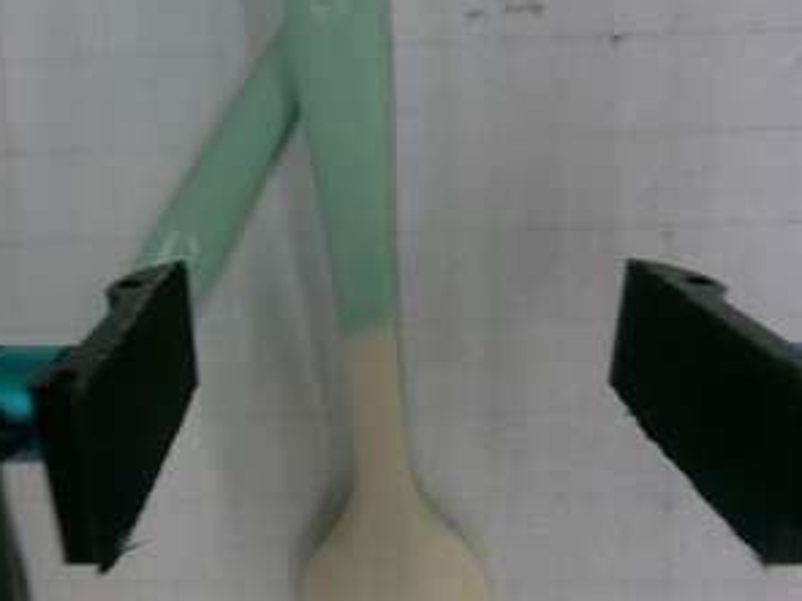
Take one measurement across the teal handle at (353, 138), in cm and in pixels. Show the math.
Real size: about 1.5 cm
Edge pixels: (312, 141), (388, 137)
Size in the image = sqrt((388 - 312)^2 + (141 - 137)^2) = 76 px
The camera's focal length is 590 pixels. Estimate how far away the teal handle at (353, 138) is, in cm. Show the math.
Distance from the camera = focal length * real size / size in the image = 590 * 1.5 / 76 = 11.6 cm
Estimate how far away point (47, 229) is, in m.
0.13
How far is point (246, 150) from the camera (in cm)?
12.0
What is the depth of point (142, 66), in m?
0.13
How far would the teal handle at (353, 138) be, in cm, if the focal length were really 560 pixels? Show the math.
Distance from the camera = focal length * real size / size in the image = 560 * 1.5 / 76 = 11.1 cm
